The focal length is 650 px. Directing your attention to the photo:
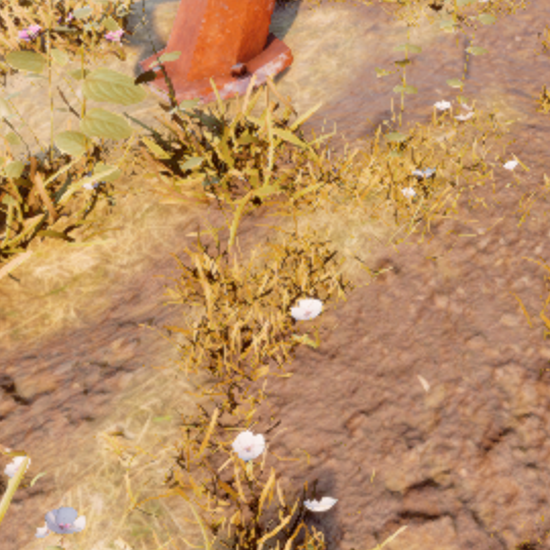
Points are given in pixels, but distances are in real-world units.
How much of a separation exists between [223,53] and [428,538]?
824cm

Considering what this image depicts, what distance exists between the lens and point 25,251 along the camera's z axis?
7.88 m

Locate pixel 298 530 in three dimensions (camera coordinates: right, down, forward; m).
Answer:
(0.21, 1.68, 4.73)

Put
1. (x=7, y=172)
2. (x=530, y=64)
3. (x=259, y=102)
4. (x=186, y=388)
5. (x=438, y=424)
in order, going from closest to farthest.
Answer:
(x=438, y=424)
(x=186, y=388)
(x=7, y=172)
(x=530, y=64)
(x=259, y=102)

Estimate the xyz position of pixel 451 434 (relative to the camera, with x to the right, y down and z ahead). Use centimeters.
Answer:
(140, 122, 514)

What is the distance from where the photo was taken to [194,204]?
8.30m

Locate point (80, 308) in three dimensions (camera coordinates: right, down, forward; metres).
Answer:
(-2.06, 0.30, 7.92)

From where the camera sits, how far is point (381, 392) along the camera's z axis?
567cm

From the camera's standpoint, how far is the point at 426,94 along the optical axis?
8.89m

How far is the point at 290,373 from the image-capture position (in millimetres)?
5688

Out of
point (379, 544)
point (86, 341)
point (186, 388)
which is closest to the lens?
point (379, 544)

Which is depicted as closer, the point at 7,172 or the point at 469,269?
the point at 469,269

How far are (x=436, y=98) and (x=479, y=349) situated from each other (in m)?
4.40

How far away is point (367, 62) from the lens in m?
10.4

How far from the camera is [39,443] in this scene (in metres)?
5.85

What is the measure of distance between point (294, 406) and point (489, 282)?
2.14 m

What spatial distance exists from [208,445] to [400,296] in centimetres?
215

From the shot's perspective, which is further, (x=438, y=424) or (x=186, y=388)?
(x=186, y=388)

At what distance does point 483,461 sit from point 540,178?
11.5 feet

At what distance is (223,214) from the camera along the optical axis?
793 centimetres

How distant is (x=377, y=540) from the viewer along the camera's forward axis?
185 inches

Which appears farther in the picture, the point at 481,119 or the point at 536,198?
the point at 481,119

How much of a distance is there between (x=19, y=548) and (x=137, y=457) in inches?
34.9
